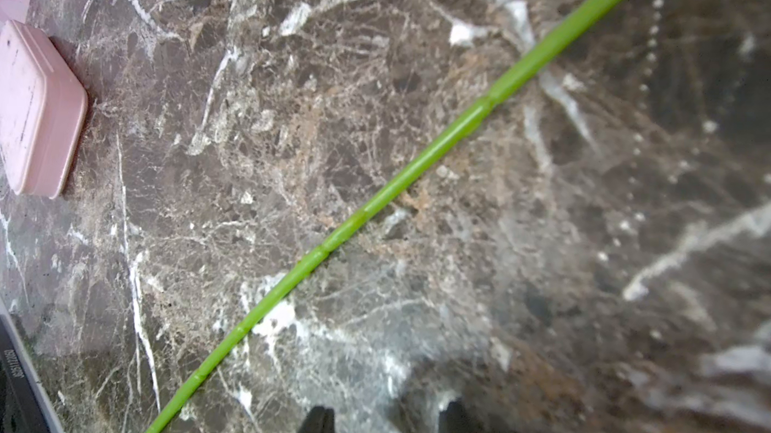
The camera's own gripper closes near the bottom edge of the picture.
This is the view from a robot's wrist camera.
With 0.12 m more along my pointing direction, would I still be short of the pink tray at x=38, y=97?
Yes.
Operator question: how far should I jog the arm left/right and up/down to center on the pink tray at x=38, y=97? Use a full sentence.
Centering the claw on the pink tray at x=38, y=97 means moving it 0.242 m to the left and 0.042 m up.
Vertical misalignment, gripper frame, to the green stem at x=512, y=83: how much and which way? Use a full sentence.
The up/down move of the end effector in its own frame that lines it up with the green stem at x=512, y=83 is 0.073 m up.
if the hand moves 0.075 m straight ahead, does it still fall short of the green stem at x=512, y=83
No.
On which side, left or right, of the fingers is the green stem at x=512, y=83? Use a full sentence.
With respect to the fingers, the green stem at x=512, y=83 is located on the right.
